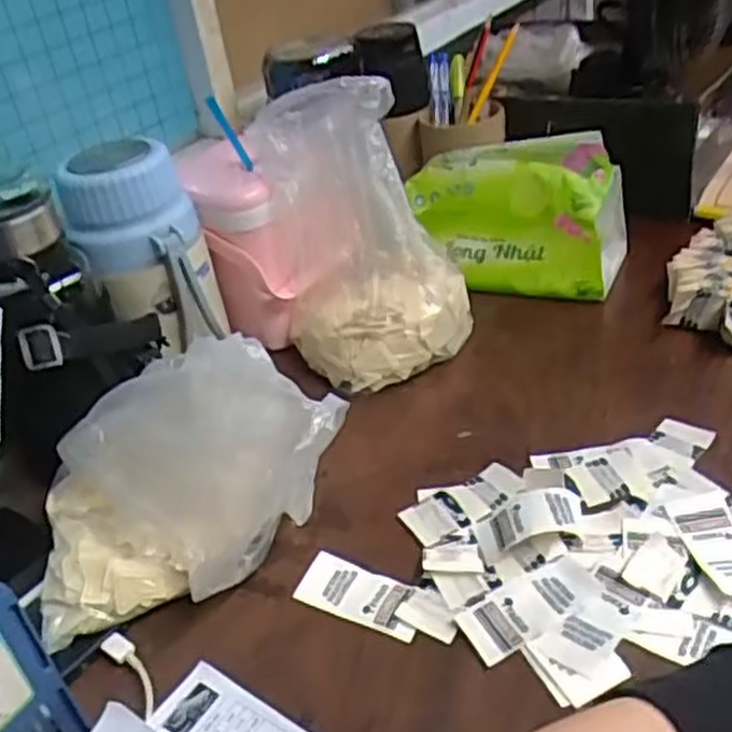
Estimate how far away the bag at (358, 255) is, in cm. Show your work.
Edge pixels: (289, 92), (400, 383)
Real size ≈ 24.8 cm
Apparent size = √((400 − 289)² + (383 − 92)²) = 311 px
Focal length ≈ 830 px
Distance from the camera = focal length × real size / apparent size = 830 × 24.8 / 311 = 66.2 cm
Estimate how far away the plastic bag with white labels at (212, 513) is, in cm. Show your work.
Edge pixels: (42, 645), (304, 393)
Real size ≈ 21.7 cm
Apparent size = √((304 − 42)² + (645 − 393)²) = 364 px
Distance from the camera = focal length × real size / apparent size = 830 × 21.7 / 364 = 49.5 cm
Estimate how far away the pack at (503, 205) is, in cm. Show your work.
Edge pixels: (410, 204), (624, 204)
Real size ≈ 19.1 cm
Apparent size = 624 − 410 = 214 px
Distance from the camera = focal length × real size / apparent size = 830 × 19.1 / 214 = 74.1 cm
